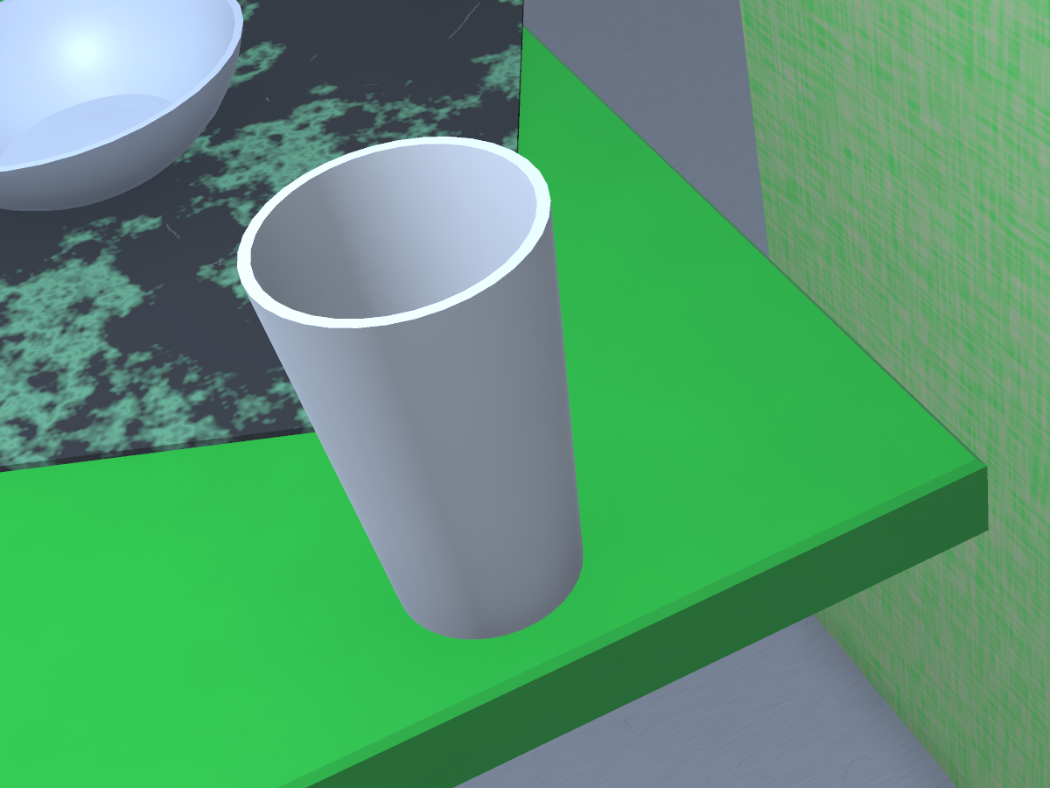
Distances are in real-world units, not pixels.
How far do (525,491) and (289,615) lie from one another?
3.37 inches

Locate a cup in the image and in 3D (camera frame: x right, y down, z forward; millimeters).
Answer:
(437, 378), at (-19, -3, 370)

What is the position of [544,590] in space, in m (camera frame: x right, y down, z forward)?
(0.005, 0.048, 0.430)

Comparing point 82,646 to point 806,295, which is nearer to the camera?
point 82,646

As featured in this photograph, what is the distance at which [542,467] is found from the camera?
40.5cm

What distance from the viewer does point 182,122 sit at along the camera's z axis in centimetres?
58.9

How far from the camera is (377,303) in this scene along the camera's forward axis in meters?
0.428

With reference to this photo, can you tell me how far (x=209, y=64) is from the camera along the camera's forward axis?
64.8 cm

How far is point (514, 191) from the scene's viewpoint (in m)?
0.400

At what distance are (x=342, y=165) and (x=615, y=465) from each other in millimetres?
118

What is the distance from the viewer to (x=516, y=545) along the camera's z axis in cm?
41.4

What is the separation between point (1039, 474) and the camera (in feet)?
3.350

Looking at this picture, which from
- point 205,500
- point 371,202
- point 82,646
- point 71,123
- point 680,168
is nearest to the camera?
point 371,202

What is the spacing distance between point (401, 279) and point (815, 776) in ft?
3.460

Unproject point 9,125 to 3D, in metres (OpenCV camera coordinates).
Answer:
(-0.195, -0.101, 0.661)

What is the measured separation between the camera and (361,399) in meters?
0.375

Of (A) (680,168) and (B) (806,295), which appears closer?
(B) (806,295)

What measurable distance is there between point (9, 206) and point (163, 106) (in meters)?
0.085
